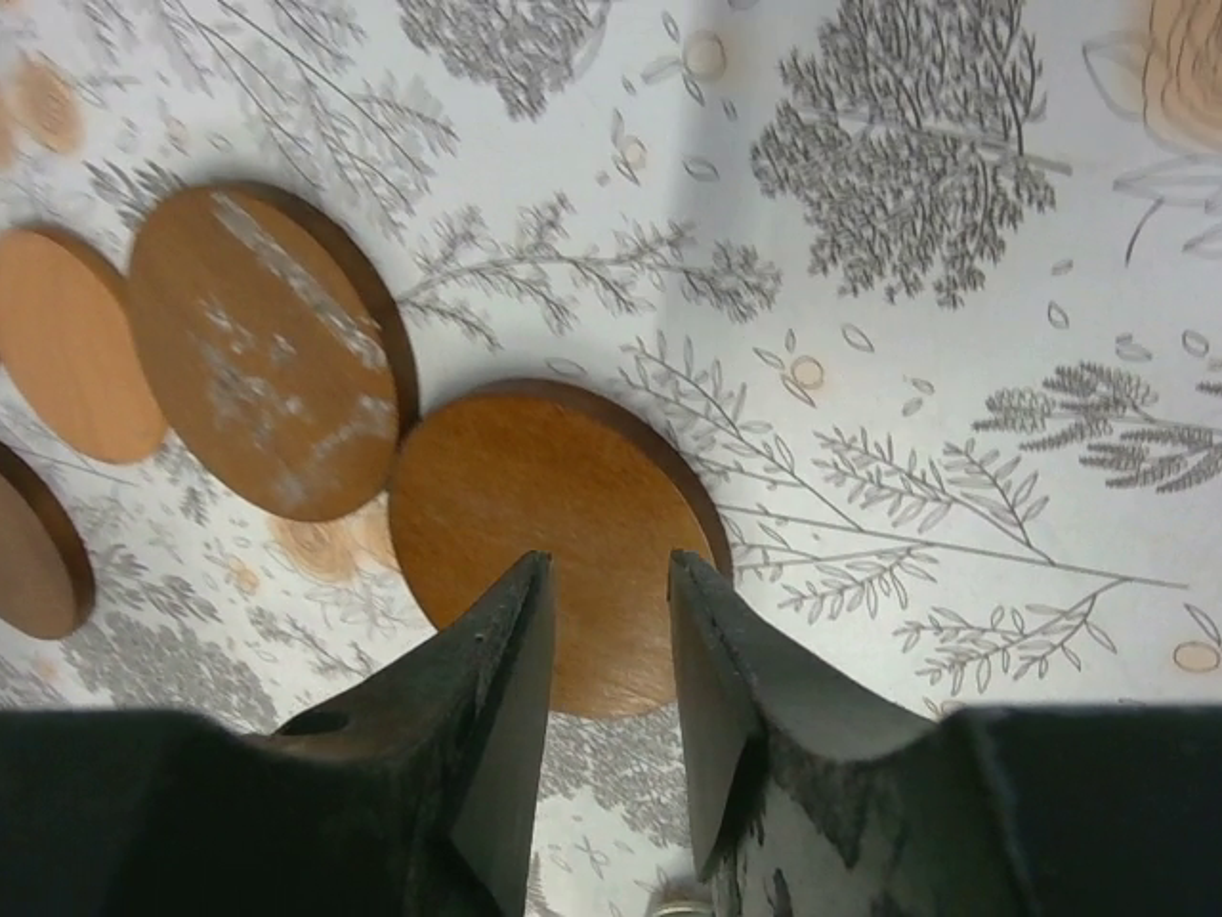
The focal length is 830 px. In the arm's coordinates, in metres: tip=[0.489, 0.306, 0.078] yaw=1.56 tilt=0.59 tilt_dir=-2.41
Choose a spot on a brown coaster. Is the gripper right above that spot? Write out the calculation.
Brown coaster: at (272, 344)
Where the gripper would land: (731, 427)
Offset right in the picture: about -0.140 m
Offset up in the picture: about 0.008 m
Picture right, in the arm's axes = (cos(yaw), sin(yaw)) = (cos(1.56), sin(1.56)) = (0.011, 1.000)
Picture up, in the arm's axes = (-sin(yaw), cos(yaw)) = (-1.000, 0.011)
Move = offset right * picture right + offset up * picture up = -0.140 * (0.011, 1.000) + 0.008 * (-1.000, 0.011) = (-0.010, -0.140) m
Target = tip + move = (0.489, 0.306) + (-0.010, -0.140) = (0.479, 0.166) m
Distance to move = sqrt((-0.010)^2 + (-0.140)^2) = 0.140 m
Lined up (within 0.02 m)? 0.140 >= 0.02, so no
